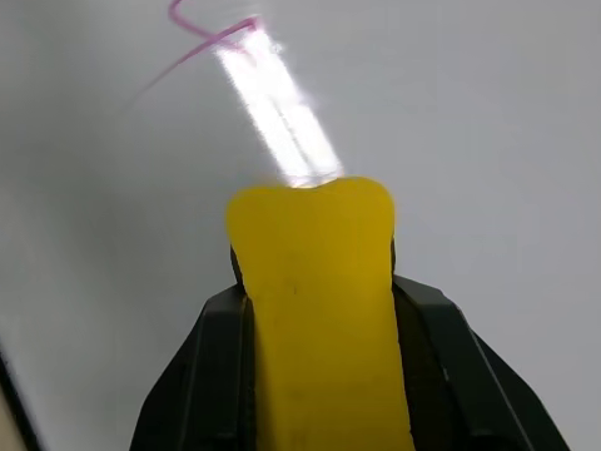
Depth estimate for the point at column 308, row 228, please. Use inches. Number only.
3.6

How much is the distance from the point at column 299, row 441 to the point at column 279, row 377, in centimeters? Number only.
1.0

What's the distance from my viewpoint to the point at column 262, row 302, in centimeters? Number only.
8.3

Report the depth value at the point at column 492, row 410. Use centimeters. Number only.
6.3

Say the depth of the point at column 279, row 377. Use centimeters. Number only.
7.6

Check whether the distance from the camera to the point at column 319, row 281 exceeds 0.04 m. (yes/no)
yes

